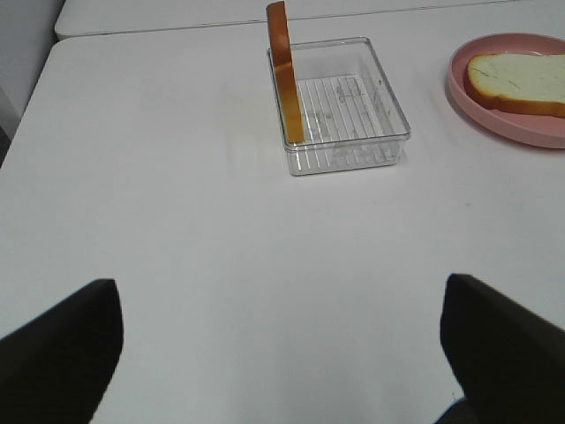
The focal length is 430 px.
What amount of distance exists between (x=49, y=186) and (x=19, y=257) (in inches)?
3.56

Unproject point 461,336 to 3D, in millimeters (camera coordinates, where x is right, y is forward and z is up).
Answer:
(45, 110, -36)

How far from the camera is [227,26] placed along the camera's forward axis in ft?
2.273

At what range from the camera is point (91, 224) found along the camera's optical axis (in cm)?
44.8

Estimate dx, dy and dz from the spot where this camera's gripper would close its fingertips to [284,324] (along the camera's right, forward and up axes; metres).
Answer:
(0.003, 0.252, -0.081)

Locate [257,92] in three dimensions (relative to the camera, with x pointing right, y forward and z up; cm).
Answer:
(-3.2, 58.5, 13.5)

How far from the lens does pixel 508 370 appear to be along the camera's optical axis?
91 millimetres

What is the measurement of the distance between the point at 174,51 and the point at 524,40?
0.492 metres

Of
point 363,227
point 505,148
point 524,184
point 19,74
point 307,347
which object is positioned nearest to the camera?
point 307,347

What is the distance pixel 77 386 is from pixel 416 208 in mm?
400

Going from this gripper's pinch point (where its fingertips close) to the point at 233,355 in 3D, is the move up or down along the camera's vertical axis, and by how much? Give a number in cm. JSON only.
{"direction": "down", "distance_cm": 10.1}

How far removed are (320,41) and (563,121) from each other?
0.307 metres

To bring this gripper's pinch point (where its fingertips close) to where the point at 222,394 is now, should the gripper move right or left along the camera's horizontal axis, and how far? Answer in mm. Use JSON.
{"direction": "left", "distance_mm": 45}

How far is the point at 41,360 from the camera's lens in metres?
0.083

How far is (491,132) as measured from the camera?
0.521 m

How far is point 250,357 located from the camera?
356mm

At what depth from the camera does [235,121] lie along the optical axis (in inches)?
21.58

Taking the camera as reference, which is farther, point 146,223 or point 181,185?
point 181,185

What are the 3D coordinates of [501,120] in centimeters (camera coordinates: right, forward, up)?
(24.8, 49.4, 8.1)

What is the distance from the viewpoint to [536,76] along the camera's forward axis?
54.6 centimetres

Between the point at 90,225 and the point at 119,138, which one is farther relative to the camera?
the point at 119,138

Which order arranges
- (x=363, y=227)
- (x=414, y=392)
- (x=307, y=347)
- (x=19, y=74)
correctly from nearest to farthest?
(x=414, y=392) < (x=307, y=347) < (x=363, y=227) < (x=19, y=74)

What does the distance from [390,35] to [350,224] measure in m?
0.363

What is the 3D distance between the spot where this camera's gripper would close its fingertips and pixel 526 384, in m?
0.060

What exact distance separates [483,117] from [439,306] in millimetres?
248

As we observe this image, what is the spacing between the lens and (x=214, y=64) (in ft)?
2.056

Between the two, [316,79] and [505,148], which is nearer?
[505,148]
